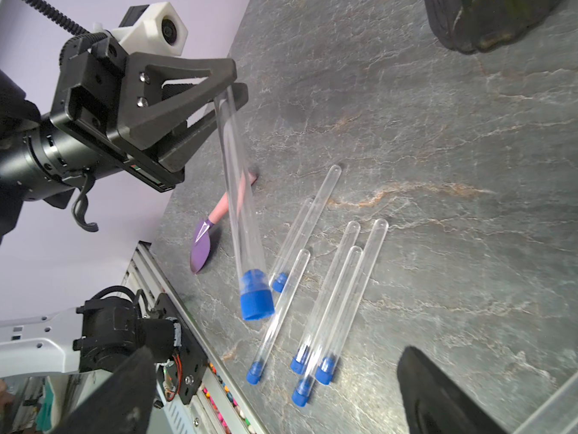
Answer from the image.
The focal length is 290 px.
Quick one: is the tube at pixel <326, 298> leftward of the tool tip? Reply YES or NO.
NO
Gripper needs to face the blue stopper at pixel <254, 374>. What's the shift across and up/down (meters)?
0.026 metres left, then 0.231 metres down
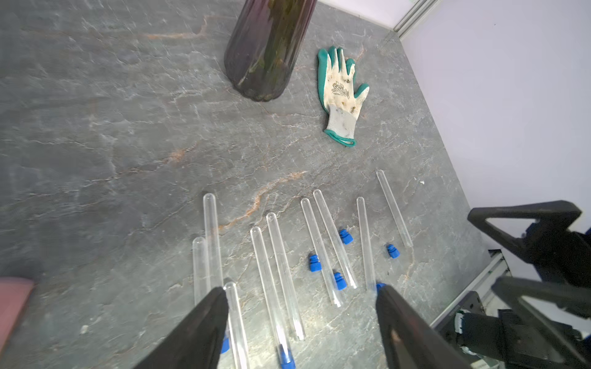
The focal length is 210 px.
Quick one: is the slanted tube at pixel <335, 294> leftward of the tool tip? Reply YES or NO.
NO
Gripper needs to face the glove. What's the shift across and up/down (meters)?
0.087 metres right, then 0.033 metres up
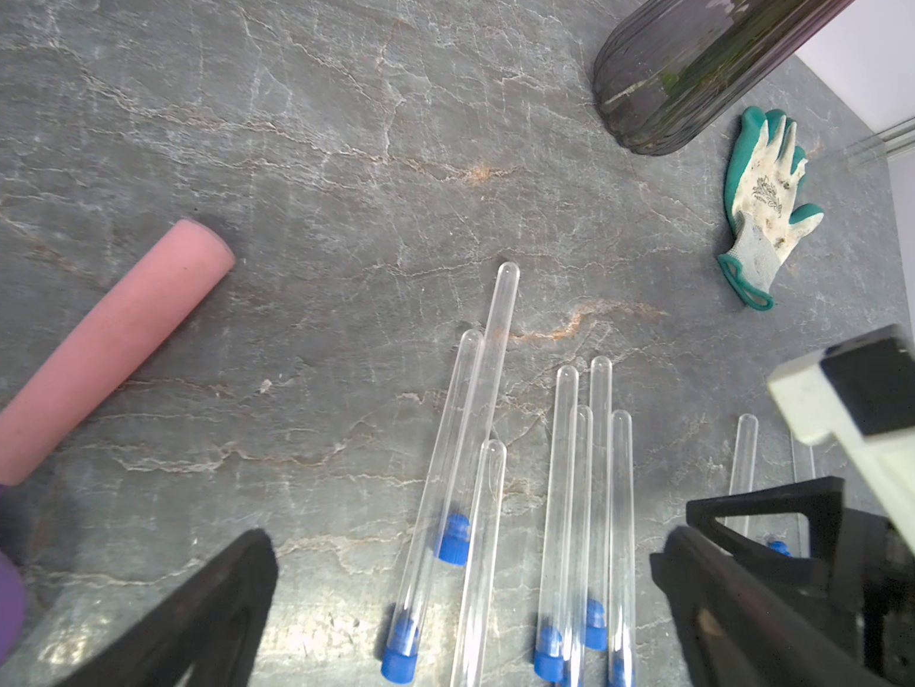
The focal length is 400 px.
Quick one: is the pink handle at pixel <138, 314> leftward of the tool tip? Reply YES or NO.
YES
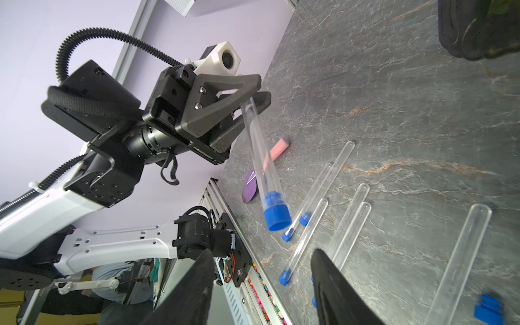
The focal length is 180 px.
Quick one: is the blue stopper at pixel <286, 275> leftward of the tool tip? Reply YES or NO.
NO
